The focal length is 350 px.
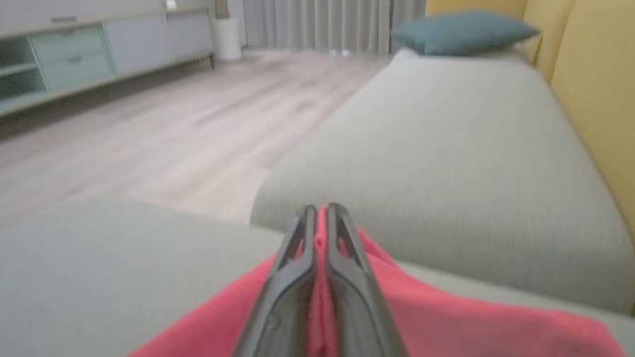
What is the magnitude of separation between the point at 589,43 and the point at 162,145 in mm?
1592

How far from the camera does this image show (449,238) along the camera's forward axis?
464 millimetres

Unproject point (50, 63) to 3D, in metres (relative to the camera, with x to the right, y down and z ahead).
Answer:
(-1.441, -0.622, 1.869)

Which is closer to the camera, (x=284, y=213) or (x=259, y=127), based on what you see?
(x=284, y=213)

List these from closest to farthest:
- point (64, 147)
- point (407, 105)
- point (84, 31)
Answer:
1. point (407, 105)
2. point (64, 147)
3. point (84, 31)

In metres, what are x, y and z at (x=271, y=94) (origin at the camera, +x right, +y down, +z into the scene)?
(-0.301, -0.547, 2.303)

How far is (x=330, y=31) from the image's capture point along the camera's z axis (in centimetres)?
364.7

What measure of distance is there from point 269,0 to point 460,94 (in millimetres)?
3451

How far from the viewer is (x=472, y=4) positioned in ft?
7.639

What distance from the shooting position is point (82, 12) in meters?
2.271

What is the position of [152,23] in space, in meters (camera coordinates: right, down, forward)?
(-1.135, -1.067, 2.410)

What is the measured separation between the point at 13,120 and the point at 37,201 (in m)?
1.222

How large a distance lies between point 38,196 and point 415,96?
133.2 cm

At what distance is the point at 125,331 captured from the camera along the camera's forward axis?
279 mm

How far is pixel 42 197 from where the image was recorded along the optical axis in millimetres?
1233

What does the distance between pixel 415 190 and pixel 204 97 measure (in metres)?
2.054

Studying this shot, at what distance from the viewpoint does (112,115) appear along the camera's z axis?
2044mm

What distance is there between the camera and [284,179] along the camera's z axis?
585 millimetres

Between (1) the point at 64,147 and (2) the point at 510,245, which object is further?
(1) the point at 64,147

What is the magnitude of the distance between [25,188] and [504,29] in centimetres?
194.7

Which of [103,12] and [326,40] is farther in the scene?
[326,40]

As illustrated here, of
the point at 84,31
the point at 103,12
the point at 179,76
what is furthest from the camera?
the point at 179,76

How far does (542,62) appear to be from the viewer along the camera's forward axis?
4.423ft
